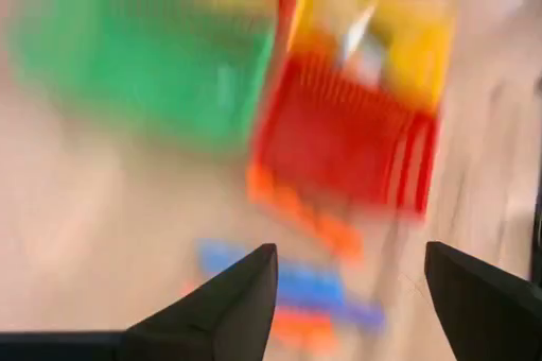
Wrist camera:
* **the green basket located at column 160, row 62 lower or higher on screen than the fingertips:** higher
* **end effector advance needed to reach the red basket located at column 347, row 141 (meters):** 0.230
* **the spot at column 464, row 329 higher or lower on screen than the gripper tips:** lower
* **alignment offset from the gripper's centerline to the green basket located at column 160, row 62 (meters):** left by 0.141, then up by 0.062
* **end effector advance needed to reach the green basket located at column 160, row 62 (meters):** 0.210
